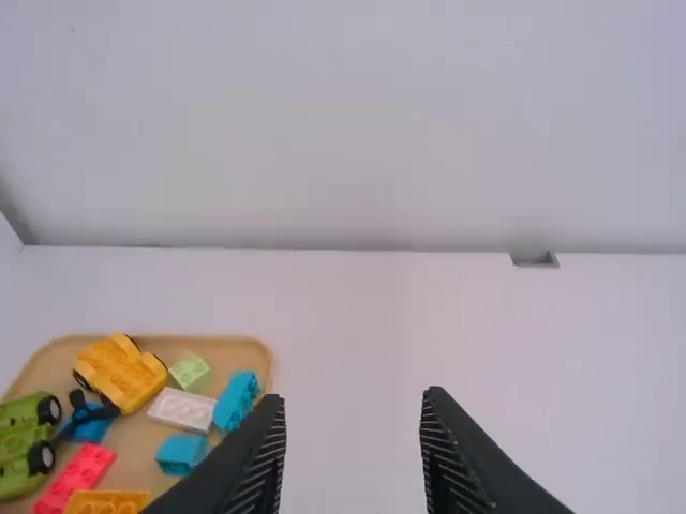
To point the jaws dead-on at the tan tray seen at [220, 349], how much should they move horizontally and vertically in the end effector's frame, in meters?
left by 0.150 m / down by 0.226 m
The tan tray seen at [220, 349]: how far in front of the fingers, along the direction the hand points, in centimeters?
approx. 31.1 cm
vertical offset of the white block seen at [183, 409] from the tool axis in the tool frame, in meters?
down by 0.237 m
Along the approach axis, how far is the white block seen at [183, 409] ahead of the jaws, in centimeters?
approx. 23.1 cm
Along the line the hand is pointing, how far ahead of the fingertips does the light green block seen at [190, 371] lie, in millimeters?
approx. 268 mm
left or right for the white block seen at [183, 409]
left
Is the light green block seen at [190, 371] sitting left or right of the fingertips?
left
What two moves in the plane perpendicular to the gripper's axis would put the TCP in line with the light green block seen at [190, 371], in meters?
left by 0.169 m / down by 0.220 m
